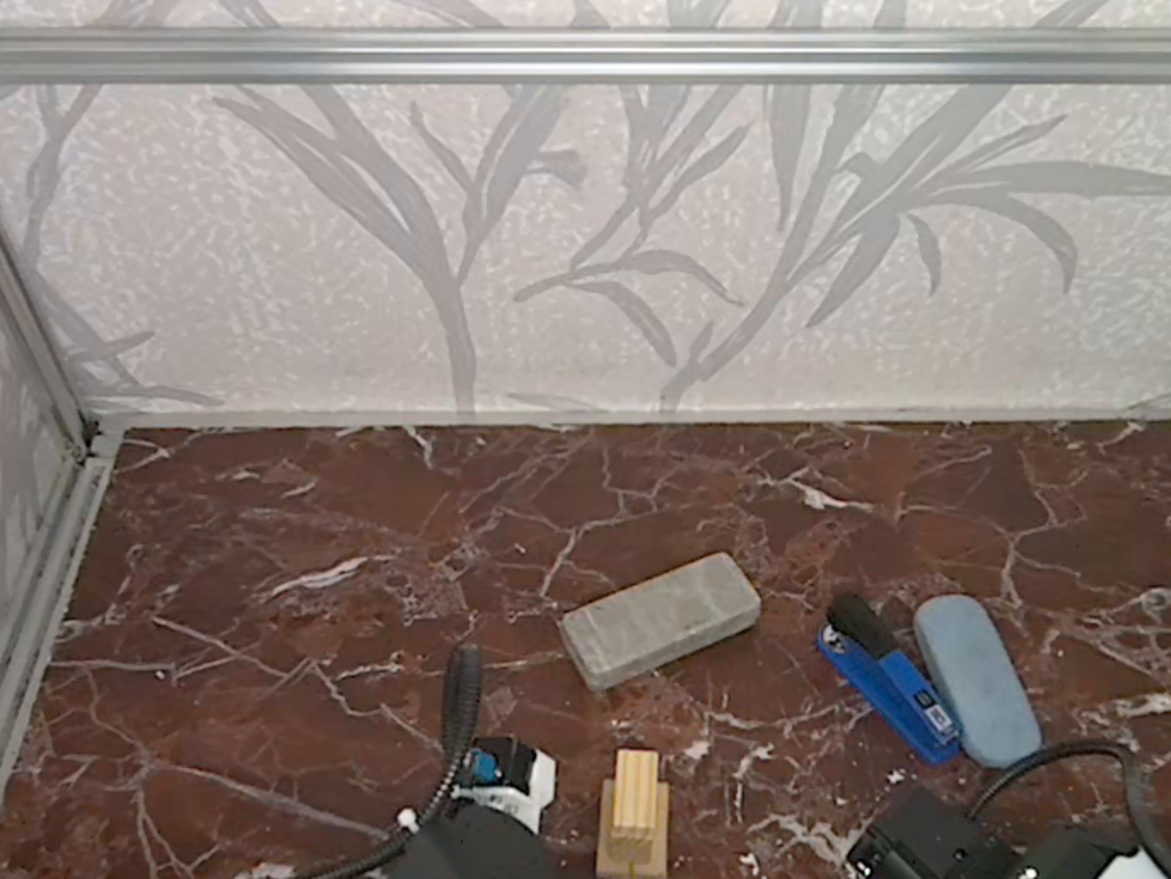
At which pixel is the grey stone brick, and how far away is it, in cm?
(714, 599), 106.6 cm
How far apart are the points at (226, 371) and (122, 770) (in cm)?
42.4
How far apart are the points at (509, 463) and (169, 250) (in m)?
0.362
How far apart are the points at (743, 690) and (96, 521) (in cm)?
62.1
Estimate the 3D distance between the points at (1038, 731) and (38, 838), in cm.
78.5
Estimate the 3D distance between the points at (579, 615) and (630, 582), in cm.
6.2
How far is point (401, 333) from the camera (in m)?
1.206
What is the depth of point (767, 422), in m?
1.248
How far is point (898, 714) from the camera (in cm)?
100.4
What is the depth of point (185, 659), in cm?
106.8
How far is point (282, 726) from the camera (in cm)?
102.1
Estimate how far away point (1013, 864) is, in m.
0.653
